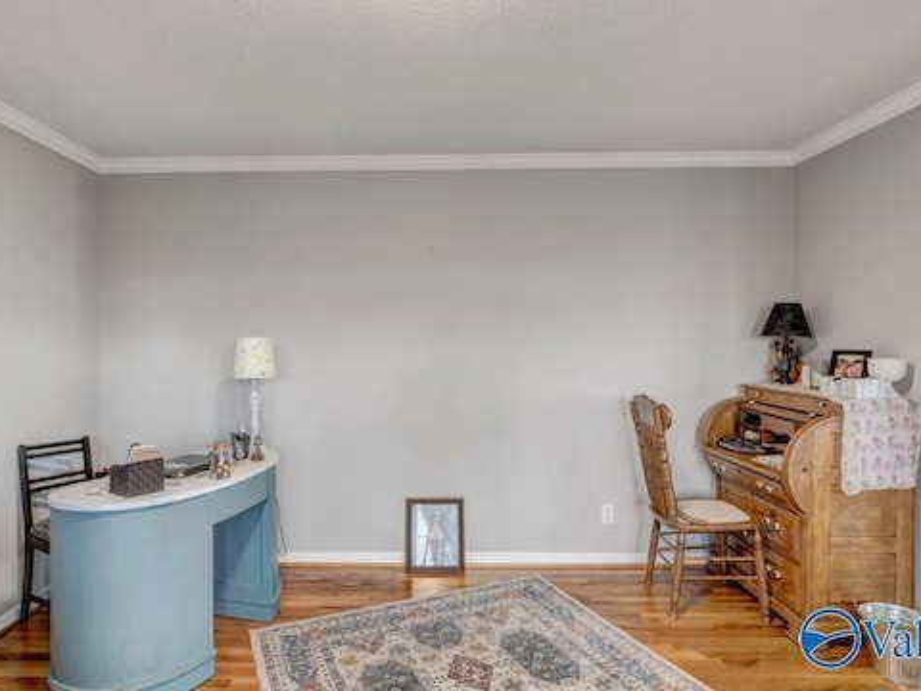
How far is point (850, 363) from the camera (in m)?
2.851
